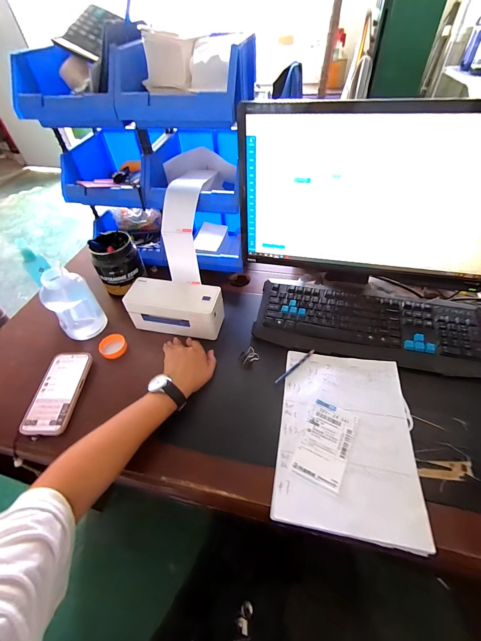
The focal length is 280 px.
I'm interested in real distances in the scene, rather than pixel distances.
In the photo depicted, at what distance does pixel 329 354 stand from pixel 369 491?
254 mm

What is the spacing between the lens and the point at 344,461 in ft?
1.464

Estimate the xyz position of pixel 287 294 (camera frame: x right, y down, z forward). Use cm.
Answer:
(11.2, -6.1, 66.3)

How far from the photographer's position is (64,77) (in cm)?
61.7

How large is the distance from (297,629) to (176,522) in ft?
2.779

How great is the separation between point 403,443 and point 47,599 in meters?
0.510

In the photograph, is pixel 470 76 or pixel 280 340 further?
pixel 470 76

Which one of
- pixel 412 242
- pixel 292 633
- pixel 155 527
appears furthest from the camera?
pixel 155 527

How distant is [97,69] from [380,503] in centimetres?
87.1

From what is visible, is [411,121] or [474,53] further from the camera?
[474,53]

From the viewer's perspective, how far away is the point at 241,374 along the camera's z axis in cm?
59.8

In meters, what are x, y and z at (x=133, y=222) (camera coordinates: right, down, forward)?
(-0.330, -0.302, 0.861)

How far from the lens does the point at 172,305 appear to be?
2.012 feet

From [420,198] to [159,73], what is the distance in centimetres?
56.1

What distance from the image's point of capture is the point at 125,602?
1.013m

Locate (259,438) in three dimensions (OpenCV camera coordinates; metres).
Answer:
(0.038, 0.241, 0.574)

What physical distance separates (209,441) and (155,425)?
139mm

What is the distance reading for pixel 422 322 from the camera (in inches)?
23.43

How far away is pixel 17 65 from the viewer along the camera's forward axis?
1.765 ft

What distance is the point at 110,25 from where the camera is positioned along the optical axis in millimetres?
485

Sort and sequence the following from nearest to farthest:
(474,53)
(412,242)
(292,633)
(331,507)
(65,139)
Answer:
(331,507)
(292,633)
(412,242)
(65,139)
(474,53)

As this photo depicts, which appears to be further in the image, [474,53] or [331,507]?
[474,53]

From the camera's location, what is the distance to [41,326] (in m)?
0.682
